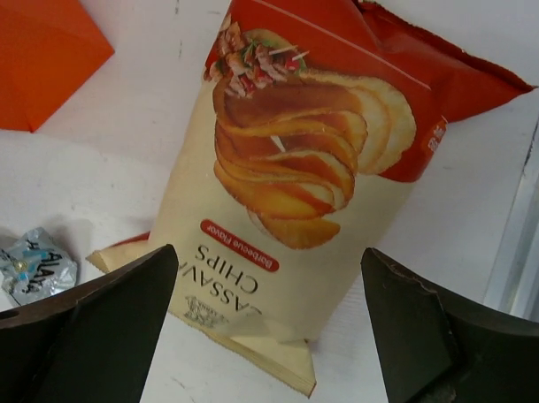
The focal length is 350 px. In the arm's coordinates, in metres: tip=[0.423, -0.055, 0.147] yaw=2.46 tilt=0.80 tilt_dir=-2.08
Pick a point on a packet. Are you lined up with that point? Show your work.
Packet: pixel (327, 102)
Going straight down, the gripper lands at: (286, 239)
Error right in the picture ≈ 0.022 m
Error up in the picture ≈ 0.072 m
Picture right, in the arm's axes = (cos(yaw), sin(yaw)) = (cos(2.46), sin(2.46)) = (-0.777, 0.630)
Picture up, in the arm's axes = (-sin(yaw), cos(yaw)) = (-0.630, -0.777)
Move = error right × picture right + error up × picture up = 0.022 × (-0.777, 0.630) + 0.072 × (-0.630, -0.777) = (-0.062, -0.042) m
New position = tip + move = (0.423, -0.055) + (-0.062, -0.042) = (0.361, -0.097) m
Distance to move = √((-0.062)² + (-0.042)²) = 0.075 m
Lined up (within 0.02 m)? 0.075 ≥ 0.02, so no
